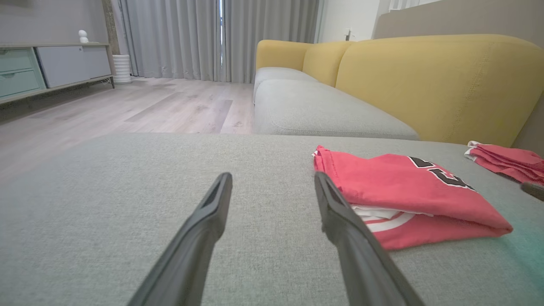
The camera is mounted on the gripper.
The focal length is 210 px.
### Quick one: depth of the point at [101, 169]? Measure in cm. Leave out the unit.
29.8

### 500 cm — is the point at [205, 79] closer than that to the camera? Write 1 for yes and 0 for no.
1

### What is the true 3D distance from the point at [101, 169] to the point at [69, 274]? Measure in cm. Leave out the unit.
17.7

